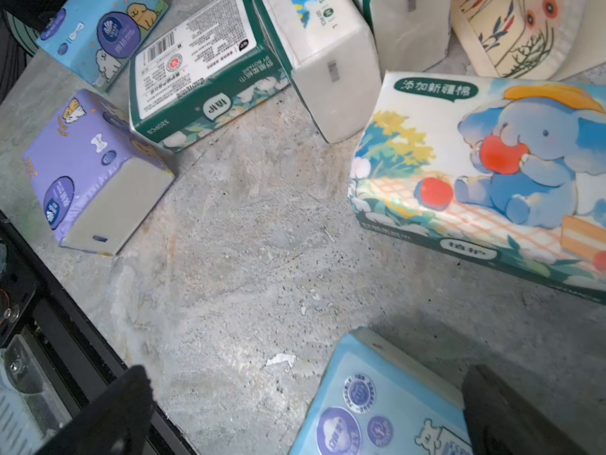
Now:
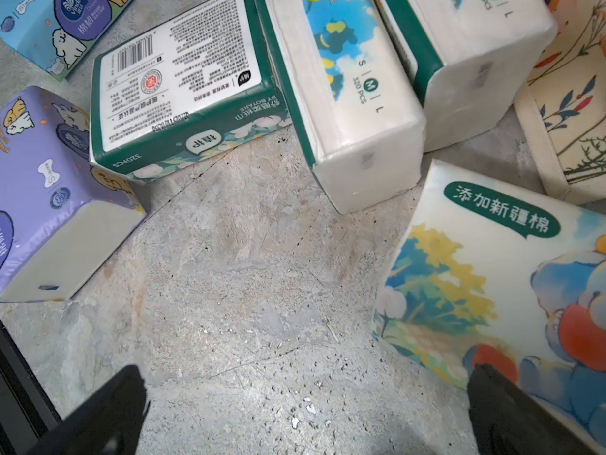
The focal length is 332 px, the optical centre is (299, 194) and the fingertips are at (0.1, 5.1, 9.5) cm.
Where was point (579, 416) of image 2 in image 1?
[498, 208]
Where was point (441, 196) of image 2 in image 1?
[392, 90]
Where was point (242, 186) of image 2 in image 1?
[250, 142]
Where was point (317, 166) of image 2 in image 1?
[295, 74]
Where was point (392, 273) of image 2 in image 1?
[360, 149]
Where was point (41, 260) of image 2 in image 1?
[95, 209]
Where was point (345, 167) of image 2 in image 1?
[317, 77]
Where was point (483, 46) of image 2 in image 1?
out of view
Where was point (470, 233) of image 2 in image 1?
[414, 107]
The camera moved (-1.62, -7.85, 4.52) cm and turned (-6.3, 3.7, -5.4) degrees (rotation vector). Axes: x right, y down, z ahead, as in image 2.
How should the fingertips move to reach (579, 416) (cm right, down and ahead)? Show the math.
In image 1: (498, 208)
Lens distortion: small
Without the rotation = (498, 208) rotated by (6.3, -3.7, 5.4) degrees = (469, 189)
Shift in y = 189 - 416 = -227 px
Pixels from centre = 189 - 194 = -5 px
Depth = (focal length * move down - pixels from centre * move ahead) / shift = (332 * (-7.85) - (-5) * 4.52) / (-227) = (-2606.2 - (-22.6)) / (-227) = -2583.6 / (-227) = 11.4 cm
Right of the camera: about 9.6 cm
Down from the camera: about 7.1 cm
Offset = (right, down, depth) - fingertips = (9.6, 7.1, 11.4) - (0.1, 5.1, 9.5) = (9.5, 2.0, 1.9) cm
If I closed now, would that point be between the fingertips? no
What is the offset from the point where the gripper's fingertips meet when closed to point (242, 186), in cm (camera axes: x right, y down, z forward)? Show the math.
In image 1: (250, 142)
Lens distortion: small
Without the rotation = (250, 142) rotated by (6.3, -3.7, 5.4) degrees = (233, 97)
Shift in y = 97 - 186 = -89 px
Pixels from centre = 97 - 194 = -97 px
Depth = (focal length * move down - pixels from centre * move ahead) / shift = (332 * (-7.85) - (-97) * 4.52) / (-89) = (-2606.2 - (-438.44)) / (-89) = -2167.76 / (-89) = 24.4 cm
Right of the camera = (x - centre x) * depth / focal length = (242 - 299) * 24.4 / 332 = -4.2 cm
Down from the camera = (y - centre y) * depth / focal length = (186 - 194) * 24.4 / 332 = -0.6 cm
Offset = (right, down, depth) - fingertips = (-4.2, -0.6, 24.4) - (0.1, 5.1, 9.5) = (-4.3, -5.7, 14.9) cm
If I closed now, would that point be between the fingertips? no
